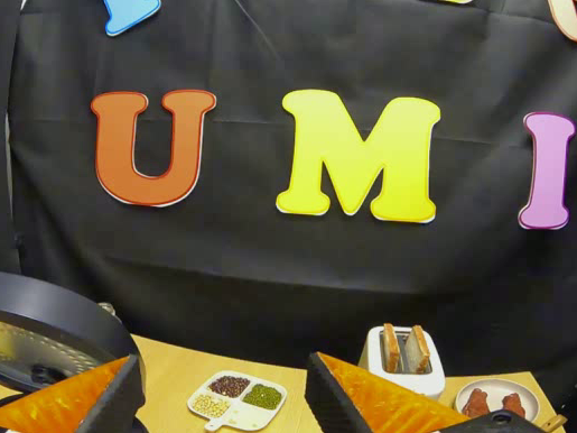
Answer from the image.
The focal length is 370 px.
Q: The surface at <184, 17> is how far from the camera?
A: 69 cm B: 113 cm
A: A
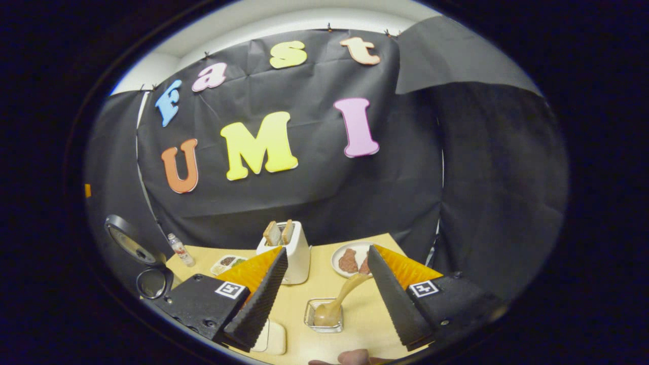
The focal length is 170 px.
Q: The surface at <408, 160> is how far from the camera?
A: 20 cm B: 75 cm C: 39 cm D: 144 cm
A: B
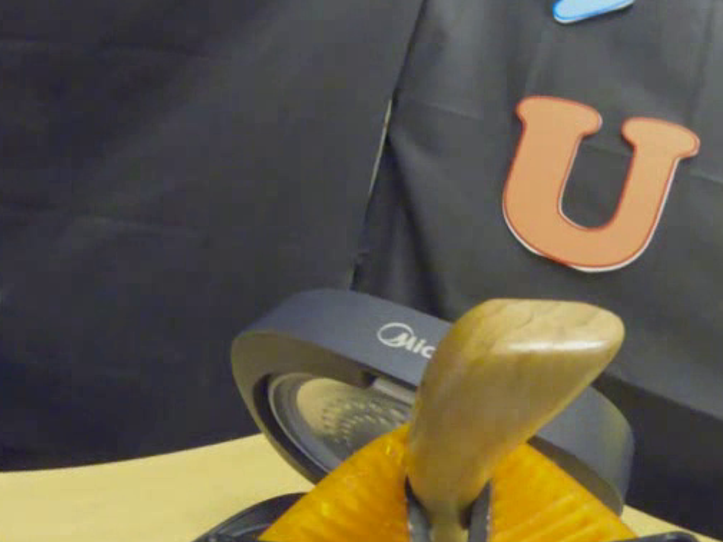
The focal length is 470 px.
Q: The surface at <156, 198> is how far from the camera?
A: 146 cm B: 96 cm
A: B
